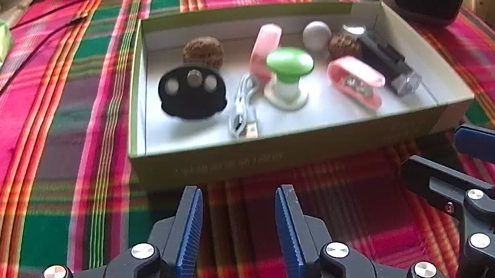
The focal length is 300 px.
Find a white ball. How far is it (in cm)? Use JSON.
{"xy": [315, 35], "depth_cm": 24.6}
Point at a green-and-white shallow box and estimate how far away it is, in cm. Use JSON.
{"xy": [171, 159], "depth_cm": 14.5}
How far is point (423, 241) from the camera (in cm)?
14.0
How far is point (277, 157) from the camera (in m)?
0.162
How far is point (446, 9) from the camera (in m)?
0.284
